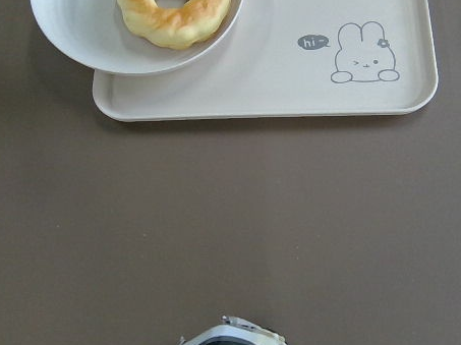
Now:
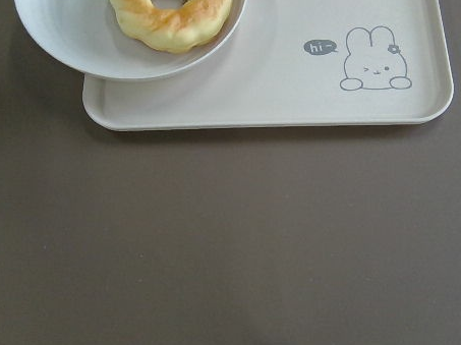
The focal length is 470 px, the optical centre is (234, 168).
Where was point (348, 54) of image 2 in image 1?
[339, 48]
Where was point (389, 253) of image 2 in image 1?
[372, 235]
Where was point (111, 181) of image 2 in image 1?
[118, 168]
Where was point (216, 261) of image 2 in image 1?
[211, 240]
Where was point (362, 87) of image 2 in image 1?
[352, 79]
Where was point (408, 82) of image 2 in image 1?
[396, 75]
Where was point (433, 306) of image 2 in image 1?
[412, 284]
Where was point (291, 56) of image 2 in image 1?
[285, 51]
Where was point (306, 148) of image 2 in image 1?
[298, 137]
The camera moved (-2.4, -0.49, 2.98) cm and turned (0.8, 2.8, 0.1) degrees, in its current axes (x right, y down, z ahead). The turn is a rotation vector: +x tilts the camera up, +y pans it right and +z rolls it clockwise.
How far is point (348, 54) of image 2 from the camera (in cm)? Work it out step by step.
Same point in image 1: (339, 48)
Lens distortion: small
Corrected for the turn = (339, 48) rotated by (-0.8, -2.8, -0.1) degrees = (315, 56)
Disparity in x = 315 - 348 = -33 px
Pixels from centre = 315 - 234 = 81 px
Depth = (focal length · move right - pixels from centre · move ahead) / disparity = (470 · (-2.4) - 81 · 2.98) / (-33) = (-1128 - 241.38) / (-33) = -1369.38 / (-33) = 41.5 cm
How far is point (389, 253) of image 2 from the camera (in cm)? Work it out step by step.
Same point in image 1: (372, 235)
Lens distortion: small
Corrected for the turn = (372, 235) rotated by (-0.8, -2.8, -0.1) degrees = (348, 241)
Disparity in x = 348 - 389 = -41 px
Pixels from centre = 348 - 234 = 114 px
Depth = (focal length · move right - pixels from centre · move ahead) / disparity = (470 · (-2.4) - 114 · 2.98) / (-41) = (-1128 - 339.72) / (-41) = -1467.72 / (-41) = 35.8 cm
